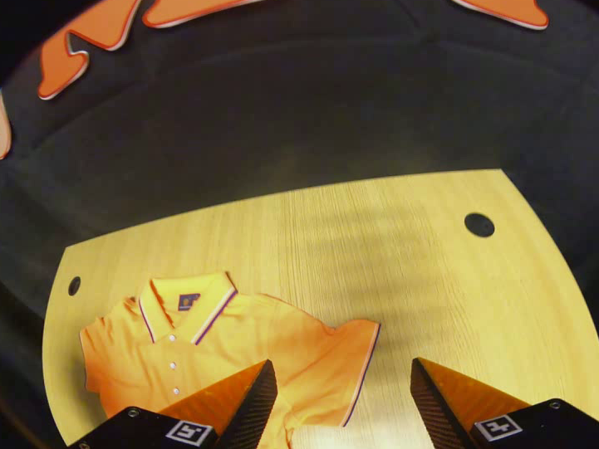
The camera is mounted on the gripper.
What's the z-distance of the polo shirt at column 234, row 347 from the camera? Approx. 30.6 cm
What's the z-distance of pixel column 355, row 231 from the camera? Approx. 40.5 cm
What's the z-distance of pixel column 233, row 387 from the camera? Approx. 10.4 cm
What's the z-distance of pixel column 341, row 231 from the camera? Approx. 41.0 cm
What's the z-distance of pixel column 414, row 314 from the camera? Approx. 29.2 cm
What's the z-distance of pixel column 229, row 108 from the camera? Approx. 31.1 cm
